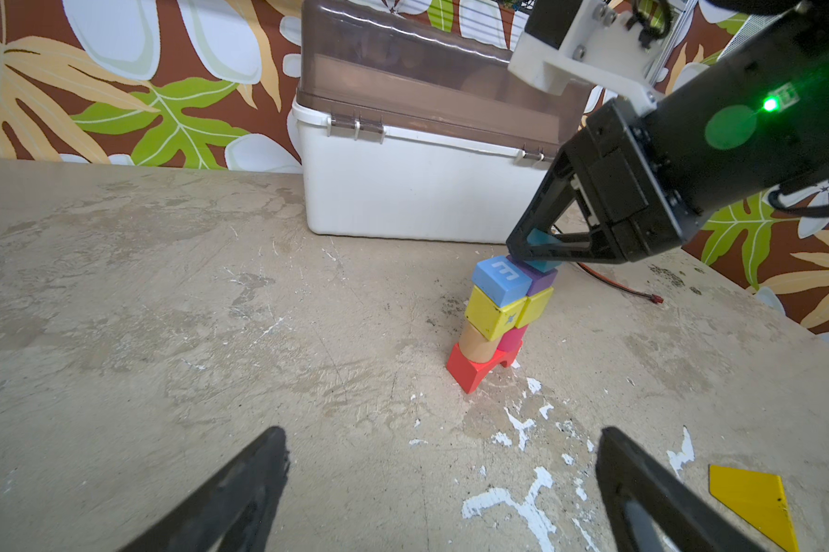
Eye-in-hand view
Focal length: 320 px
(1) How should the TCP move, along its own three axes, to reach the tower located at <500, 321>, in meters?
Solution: Right: 0.043 m, then down: 0.042 m, then forward: 0.119 m
